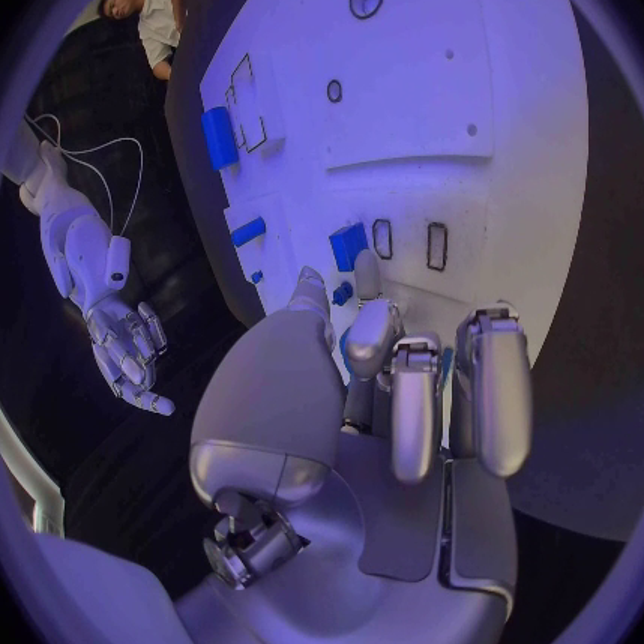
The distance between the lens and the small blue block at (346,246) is 12.6 centimetres.
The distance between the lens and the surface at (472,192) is 8.0 centimetres.
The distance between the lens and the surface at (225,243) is 38.7 centimetres.
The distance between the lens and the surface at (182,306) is 100.5 centimetres.
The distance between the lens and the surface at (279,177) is 18.0 centimetres.
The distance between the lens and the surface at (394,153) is 9.5 centimetres.
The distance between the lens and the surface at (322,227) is 17.1 centimetres.
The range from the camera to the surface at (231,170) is 23.5 centimetres.
